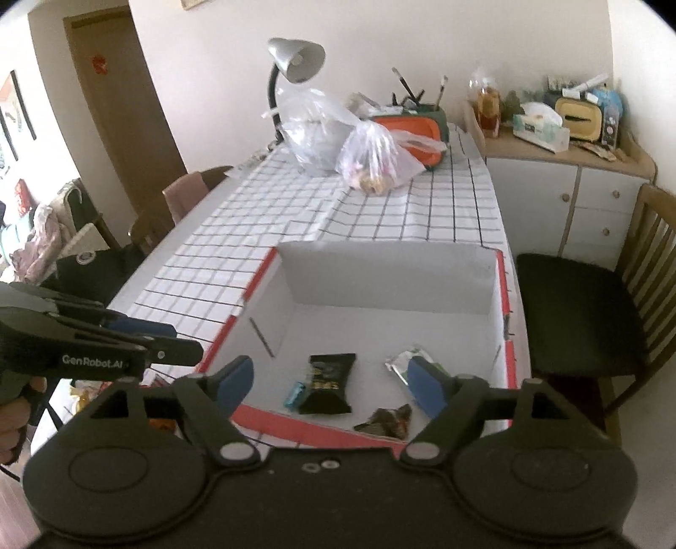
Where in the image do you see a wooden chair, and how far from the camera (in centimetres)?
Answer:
(583,303), 68.3 centimetres
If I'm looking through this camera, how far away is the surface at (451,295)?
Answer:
36.9 centimetres
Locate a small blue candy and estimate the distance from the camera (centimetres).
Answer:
(295,395), 34.2 centimetres
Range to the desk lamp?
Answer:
68.2 centimetres
